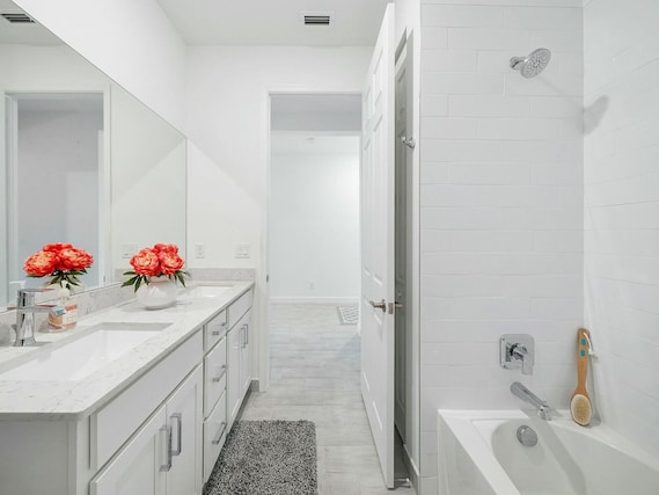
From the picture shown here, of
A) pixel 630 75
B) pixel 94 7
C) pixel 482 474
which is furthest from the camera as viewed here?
pixel 94 7

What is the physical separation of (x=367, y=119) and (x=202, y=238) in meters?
1.51

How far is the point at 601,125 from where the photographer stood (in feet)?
4.62

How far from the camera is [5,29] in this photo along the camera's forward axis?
1.08m

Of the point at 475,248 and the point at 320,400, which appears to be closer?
the point at 475,248

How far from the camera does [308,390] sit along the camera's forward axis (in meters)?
2.55

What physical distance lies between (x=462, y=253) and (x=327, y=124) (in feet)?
9.02

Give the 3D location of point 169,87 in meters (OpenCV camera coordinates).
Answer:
(-1.12, -1.12, 2.26)

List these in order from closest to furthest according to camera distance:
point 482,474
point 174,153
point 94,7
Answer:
point 482,474 < point 94,7 < point 174,153

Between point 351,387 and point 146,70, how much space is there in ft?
8.60

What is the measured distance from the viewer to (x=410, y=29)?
1595 millimetres

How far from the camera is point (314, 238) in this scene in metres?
5.90

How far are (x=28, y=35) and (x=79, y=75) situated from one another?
26 cm

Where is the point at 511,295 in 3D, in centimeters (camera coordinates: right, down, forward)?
(80, 21, 150)

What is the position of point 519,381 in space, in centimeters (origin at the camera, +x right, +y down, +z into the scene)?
(83, 59, 148)

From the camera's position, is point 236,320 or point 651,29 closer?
point 651,29

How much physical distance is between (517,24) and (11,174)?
210cm

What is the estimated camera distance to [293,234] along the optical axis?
231 inches

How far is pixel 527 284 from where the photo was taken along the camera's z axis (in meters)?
1.50

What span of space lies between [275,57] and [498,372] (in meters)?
2.56

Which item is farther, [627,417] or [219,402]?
[219,402]

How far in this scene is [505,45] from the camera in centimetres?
148

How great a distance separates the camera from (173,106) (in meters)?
2.31
